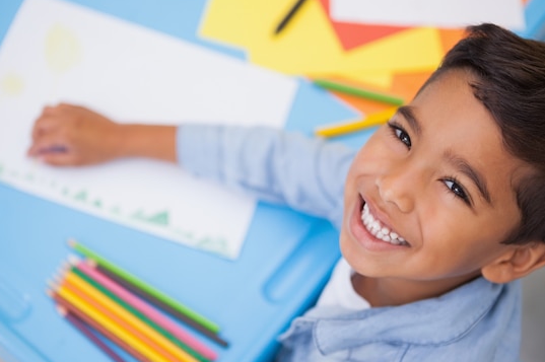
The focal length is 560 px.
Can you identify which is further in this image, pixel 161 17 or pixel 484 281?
pixel 161 17

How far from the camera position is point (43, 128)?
0.58 meters

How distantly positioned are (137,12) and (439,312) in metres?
0.47

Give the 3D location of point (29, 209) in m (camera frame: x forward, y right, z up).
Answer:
(0.55, -0.24, -0.03)

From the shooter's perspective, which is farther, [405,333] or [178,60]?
[178,60]

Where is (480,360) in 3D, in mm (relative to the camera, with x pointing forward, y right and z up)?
(485, 181, -156)

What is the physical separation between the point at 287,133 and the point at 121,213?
19 cm

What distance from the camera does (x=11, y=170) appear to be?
0.56 meters

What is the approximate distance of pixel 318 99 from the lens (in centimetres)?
65

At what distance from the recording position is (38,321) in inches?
20.1

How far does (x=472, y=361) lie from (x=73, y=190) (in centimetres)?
41

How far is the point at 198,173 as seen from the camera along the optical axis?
0.59 m

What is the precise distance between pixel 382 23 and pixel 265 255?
0.34m

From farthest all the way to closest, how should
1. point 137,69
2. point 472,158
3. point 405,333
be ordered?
point 137,69, point 405,333, point 472,158

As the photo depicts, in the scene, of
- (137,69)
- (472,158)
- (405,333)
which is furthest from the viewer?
(137,69)

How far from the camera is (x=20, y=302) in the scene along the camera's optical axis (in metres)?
0.52

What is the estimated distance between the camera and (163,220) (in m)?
0.56

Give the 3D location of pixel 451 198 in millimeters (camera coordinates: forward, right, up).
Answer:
(432, 138, -13)

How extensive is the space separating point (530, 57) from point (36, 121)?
474 millimetres

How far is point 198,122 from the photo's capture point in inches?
24.4

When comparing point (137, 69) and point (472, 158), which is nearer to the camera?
point (472, 158)

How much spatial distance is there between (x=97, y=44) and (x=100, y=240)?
235 mm

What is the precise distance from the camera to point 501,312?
1.71 ft
